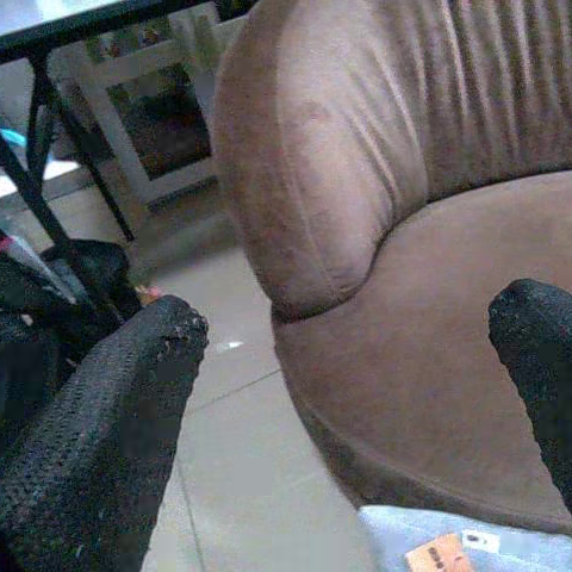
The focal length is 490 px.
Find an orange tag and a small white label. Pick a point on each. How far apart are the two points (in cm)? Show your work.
Orange tag: pixel (441, 554), depth ~ 44.5 cm
Small white label: pixel (472, 539), depth ~ 44.6 cm
Difference across the image ~ 3.2 cm
Depth difference = 44.6 - 44.5 = 0.1 cm
Total distance = sqrt(difference across the image**2 + depth difference**2) = sqrt(3.2**2 + 0.1**2) = 3.2 cm
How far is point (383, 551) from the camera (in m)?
0.468
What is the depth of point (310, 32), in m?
0.605
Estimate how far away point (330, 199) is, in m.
0.580
